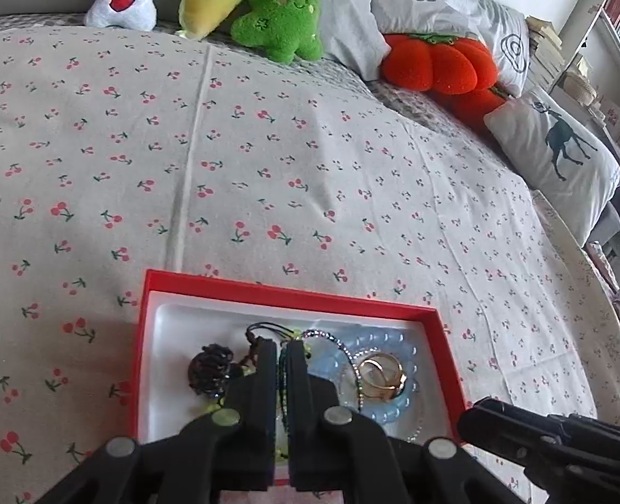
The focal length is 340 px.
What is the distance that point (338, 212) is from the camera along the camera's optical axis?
30.7 cm

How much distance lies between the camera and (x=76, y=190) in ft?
0.636

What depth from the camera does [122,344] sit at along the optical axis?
0.157 m

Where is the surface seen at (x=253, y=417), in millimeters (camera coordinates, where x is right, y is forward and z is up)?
(-14, 79, -42)

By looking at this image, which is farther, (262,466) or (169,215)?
(169,215)

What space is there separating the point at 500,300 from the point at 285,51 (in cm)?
48.4

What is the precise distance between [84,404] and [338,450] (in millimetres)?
133

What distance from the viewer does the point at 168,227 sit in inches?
8.43

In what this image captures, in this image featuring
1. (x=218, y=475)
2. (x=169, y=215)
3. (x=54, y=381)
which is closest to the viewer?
(x=218, y=475)

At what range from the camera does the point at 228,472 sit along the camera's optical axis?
0.063m

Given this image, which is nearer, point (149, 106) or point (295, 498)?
point (295, 498)

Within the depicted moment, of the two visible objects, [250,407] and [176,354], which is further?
[176,354]

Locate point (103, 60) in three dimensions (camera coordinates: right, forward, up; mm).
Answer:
(-203, 256, 199)

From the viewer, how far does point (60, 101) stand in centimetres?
22.3

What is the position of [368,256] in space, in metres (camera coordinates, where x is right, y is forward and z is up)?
(0.049, 0.279, -0.003)

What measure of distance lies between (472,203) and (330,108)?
245mm

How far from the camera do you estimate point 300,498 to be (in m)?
0.148

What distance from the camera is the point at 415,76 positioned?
67.9cm

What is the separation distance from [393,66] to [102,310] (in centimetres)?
77.1

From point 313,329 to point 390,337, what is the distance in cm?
5.0

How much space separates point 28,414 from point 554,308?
0.602m

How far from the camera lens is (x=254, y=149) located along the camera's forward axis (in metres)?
0.305

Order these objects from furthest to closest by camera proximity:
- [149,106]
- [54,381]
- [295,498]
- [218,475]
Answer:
1. [149,106]
2. [295,498]
3. [54,381]
4. [218,475]
